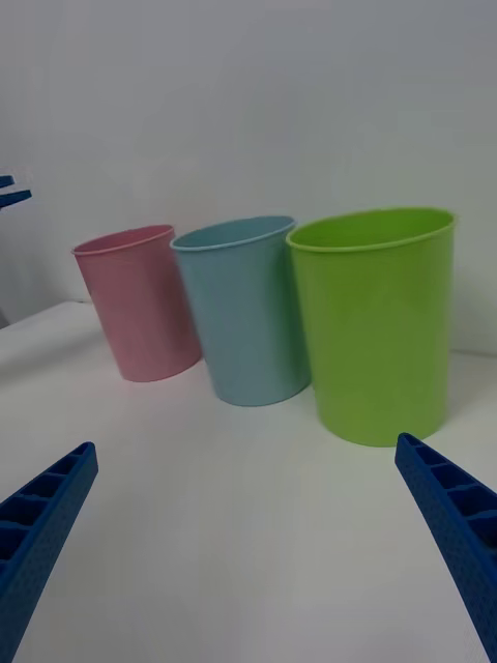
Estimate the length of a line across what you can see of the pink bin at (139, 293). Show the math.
Physical size: about 26.7 cm
Opposite edges: (121, 232), (157, 379)
Apparent size = sqrt((157 - 121)^2 + (379 - 232)^2) = 151 px
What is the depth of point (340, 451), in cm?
43.7
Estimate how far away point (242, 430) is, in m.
0.506
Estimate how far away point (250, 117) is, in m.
0.552
